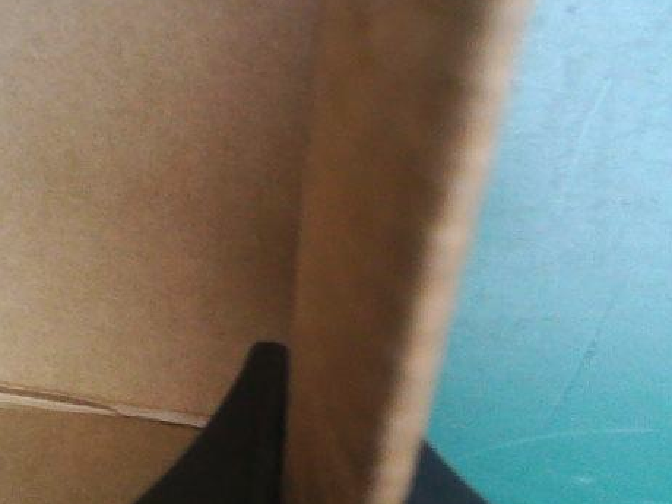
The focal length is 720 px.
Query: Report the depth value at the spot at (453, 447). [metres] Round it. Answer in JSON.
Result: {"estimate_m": 0.19}
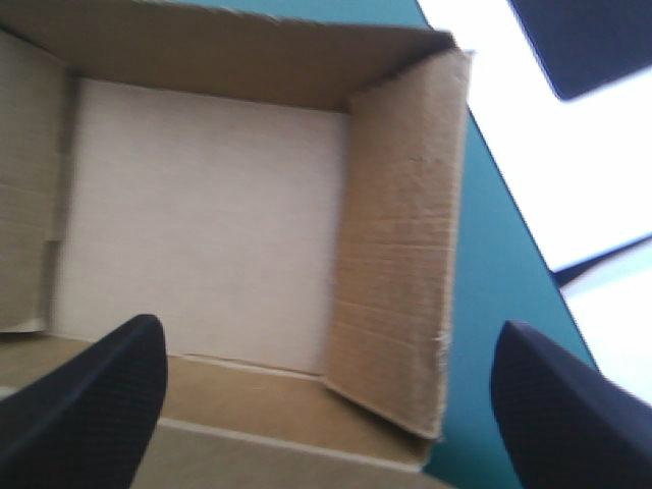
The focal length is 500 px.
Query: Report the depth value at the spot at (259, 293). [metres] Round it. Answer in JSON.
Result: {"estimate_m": 0.34}
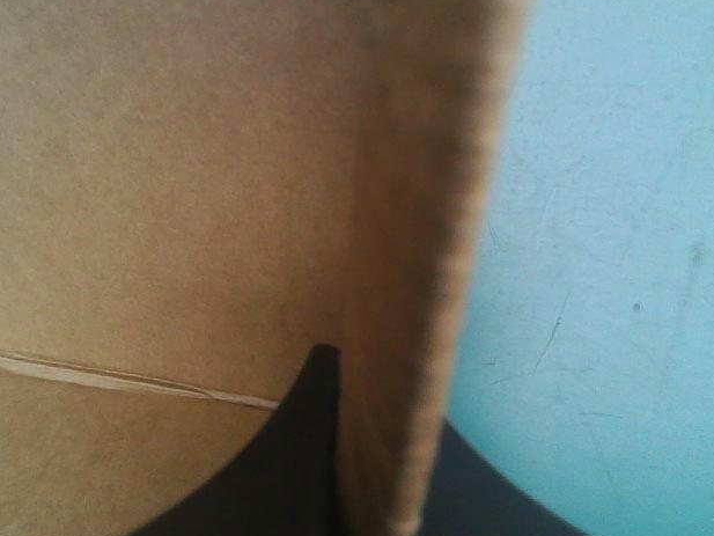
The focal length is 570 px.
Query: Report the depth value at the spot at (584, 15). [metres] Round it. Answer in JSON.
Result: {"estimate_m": 0.27}
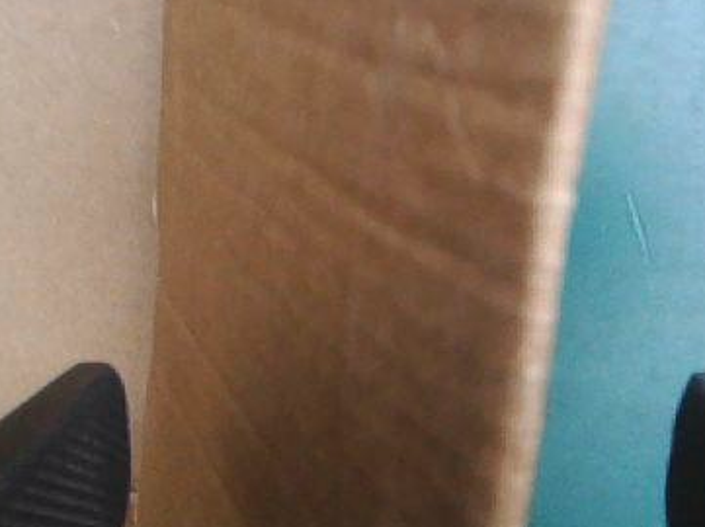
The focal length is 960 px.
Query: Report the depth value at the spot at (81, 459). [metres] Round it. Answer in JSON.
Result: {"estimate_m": 0.11}
